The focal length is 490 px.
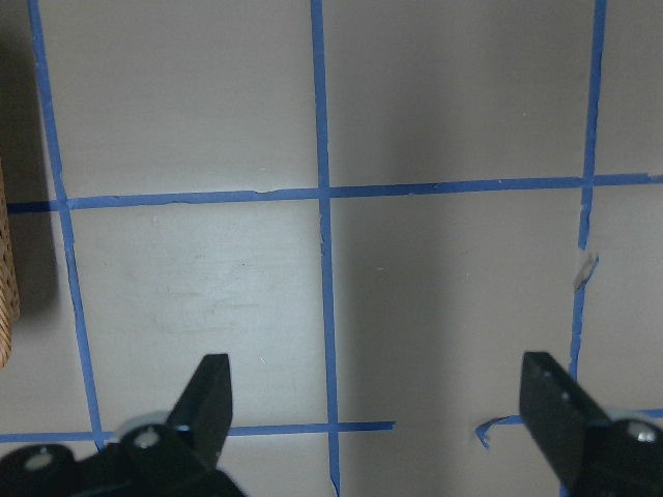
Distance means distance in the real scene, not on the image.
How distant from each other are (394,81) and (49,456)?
38.7 centimetres

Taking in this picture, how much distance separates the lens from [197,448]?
0.111 metres

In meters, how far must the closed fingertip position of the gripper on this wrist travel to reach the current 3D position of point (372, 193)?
0.293

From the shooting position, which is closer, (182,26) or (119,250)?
(182,26)

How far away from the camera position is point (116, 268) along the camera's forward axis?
0.452m

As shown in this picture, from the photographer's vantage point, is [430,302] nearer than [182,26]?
No

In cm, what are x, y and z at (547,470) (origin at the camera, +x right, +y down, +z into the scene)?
(21.4, 23.1, 49.8)

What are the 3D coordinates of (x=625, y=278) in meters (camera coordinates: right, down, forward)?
(0.268, 0.030, 0.455)

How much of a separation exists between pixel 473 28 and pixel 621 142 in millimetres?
166

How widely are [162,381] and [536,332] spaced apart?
36.7 cm

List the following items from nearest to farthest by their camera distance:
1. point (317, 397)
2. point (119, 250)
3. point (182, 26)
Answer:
point (182, 26)
point (119, 250)
point (317, 397)

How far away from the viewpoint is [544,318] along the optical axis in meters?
0.463

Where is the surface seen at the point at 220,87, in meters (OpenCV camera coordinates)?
(-0.104, -0.138, 0.419)

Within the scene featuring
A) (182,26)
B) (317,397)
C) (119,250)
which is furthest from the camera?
(317,397)

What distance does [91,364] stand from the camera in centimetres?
47.2

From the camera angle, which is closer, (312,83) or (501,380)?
(312,83)

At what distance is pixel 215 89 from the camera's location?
1.375ft

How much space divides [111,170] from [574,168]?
1.361ft

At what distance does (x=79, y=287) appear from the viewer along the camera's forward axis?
456 mm

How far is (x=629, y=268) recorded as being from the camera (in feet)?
1.486

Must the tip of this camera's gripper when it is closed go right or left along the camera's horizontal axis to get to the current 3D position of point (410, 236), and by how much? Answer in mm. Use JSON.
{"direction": "right", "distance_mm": 54}

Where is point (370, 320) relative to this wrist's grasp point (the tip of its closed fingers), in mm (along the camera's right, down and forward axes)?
(17, 32, 304)

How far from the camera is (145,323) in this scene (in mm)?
464

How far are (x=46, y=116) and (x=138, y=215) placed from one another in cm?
11.5

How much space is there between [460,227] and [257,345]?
0.223m

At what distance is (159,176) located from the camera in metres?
0.435

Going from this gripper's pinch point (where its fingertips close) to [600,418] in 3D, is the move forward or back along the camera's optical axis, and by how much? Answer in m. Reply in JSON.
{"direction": "back", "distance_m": 0.052}
